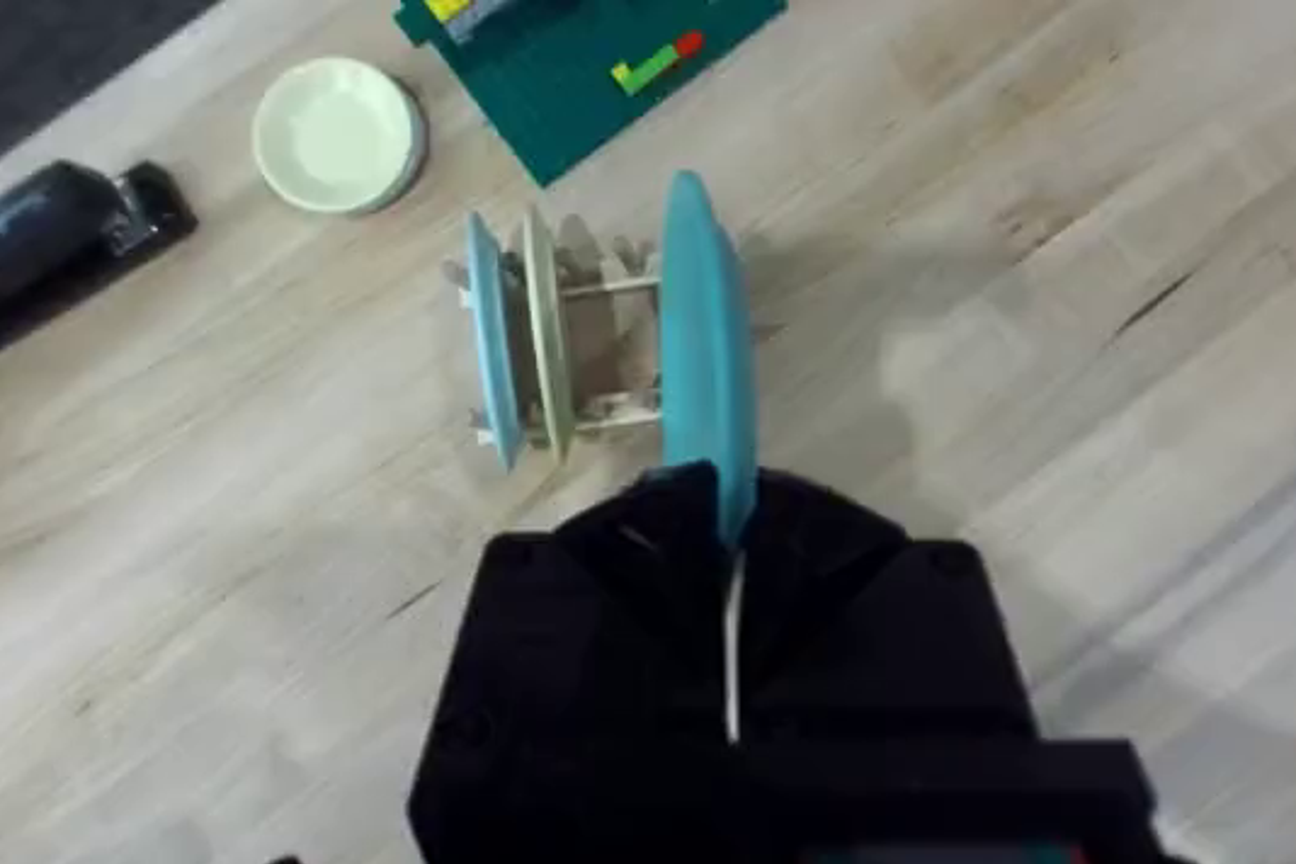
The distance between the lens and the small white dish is 17.7 inches.
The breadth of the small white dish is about 3.4 inches.
